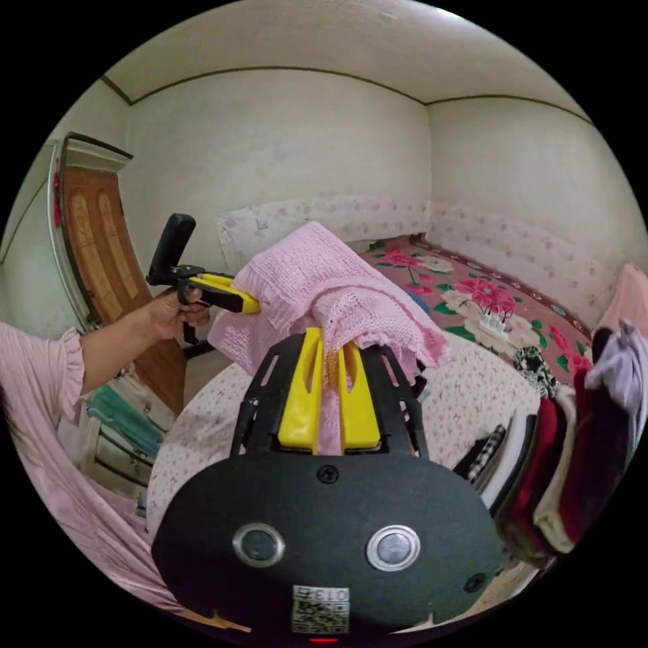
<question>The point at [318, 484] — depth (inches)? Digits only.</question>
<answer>1.7</answer>
